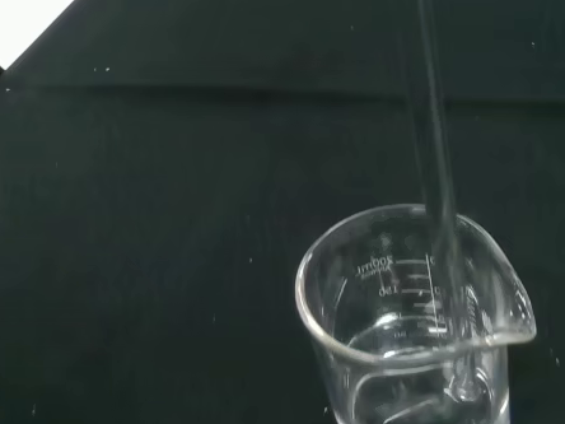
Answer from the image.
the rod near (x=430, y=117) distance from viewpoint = 447 mm
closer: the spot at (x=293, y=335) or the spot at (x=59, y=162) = the spot at (x=293, y=335)
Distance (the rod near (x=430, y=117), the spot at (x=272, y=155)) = 93 mm
